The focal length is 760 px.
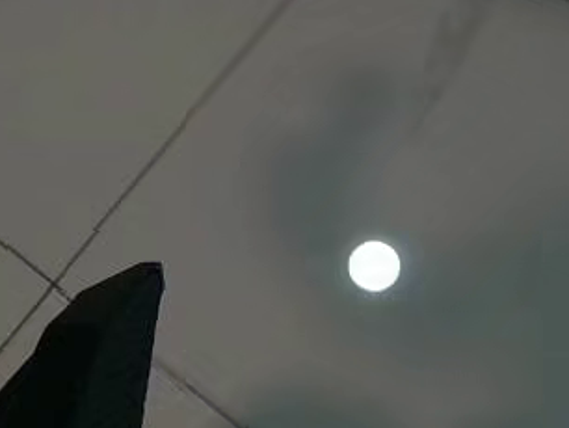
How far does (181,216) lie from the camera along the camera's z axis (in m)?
0.798

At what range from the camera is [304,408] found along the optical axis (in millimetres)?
712

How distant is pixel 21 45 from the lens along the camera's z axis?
89.0 centimetres

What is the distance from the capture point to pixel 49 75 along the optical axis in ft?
2.862

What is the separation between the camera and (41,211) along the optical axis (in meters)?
0.821

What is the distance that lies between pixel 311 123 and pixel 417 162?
0.121 meters

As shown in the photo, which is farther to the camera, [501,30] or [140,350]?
[501,30]

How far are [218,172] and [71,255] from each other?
0.176 metres

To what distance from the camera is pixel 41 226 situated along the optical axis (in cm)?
81.6

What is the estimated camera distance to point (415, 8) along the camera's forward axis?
0.843 metres

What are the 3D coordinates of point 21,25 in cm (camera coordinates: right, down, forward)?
(-31.0, -22.2, 89.8)

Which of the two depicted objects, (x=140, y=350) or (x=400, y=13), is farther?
(x=400, y=13)

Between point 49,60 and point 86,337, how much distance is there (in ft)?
2.788

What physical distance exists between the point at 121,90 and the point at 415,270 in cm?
38.2

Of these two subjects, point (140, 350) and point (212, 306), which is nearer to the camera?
point (140, 350)

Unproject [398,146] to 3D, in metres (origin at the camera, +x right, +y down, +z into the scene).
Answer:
(0.120, -0.070, 0.795)

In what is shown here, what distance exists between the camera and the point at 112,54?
0.868 metres

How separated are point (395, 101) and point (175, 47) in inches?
10.10

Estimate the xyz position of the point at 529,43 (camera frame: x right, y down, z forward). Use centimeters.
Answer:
(26.6, -18.4, 81.7)

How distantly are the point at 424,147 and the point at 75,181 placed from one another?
37.6 centimetres

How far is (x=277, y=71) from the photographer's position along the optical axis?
83.8 cm
